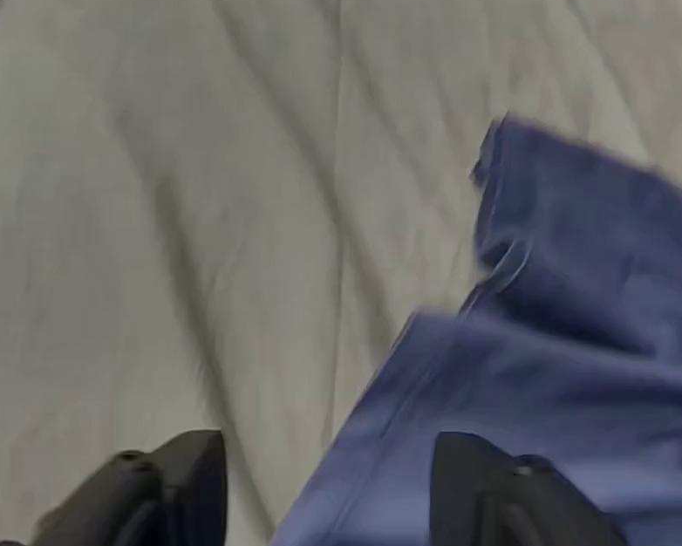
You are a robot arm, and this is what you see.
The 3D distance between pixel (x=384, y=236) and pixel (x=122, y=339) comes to 13 cm.
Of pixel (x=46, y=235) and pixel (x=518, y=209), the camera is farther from pixel (x=518, y=209).
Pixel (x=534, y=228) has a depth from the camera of 24 cm.
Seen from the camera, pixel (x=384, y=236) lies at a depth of 23 cm.
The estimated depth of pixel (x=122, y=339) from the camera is 19 cm.
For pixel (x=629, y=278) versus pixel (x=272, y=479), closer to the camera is pixel (x=272, y=479).
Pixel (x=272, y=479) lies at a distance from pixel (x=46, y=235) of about 15 cm.
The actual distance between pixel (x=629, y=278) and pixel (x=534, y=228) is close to 6 cm.
